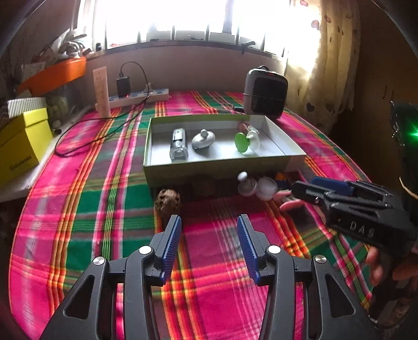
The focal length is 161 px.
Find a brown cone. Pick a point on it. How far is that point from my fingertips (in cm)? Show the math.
Where the fingertips would meet: at (208, 219), depth ≈ 13.1 cm
Brown cone: at (168, 202), depth ≈ 15.3 cm
Ahead = object depth - fingertip depth = 15.3 - 13.1 = 2.2 cm
Right of the fingertips ≈ -3.9 cm
Down from the fingertips ≈ -1.0 cm
Total distance = √(ahead² + right² + down²) = √(2.2² + (-3.9)² + (-1.0)²) = 4.6 cm
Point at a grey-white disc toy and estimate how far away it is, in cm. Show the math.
Position in the image: (203, 139)
Edges: (193, 149), (212, 132)
Size in pixels = √((212 - 193)² + (149 - 132)²) = 25 px
True size ≈ 4.2 cm
Distance from the camera = focal length × true size / size in pixels = 161 × 4.2 / 25 = 27.0 cm
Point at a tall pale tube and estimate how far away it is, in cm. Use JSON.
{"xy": [101, 91], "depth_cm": 30.0}
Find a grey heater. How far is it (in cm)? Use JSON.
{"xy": [264, 89], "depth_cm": 34.3}
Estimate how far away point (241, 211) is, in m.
0.182
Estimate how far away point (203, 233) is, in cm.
15.9
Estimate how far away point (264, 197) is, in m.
0.189
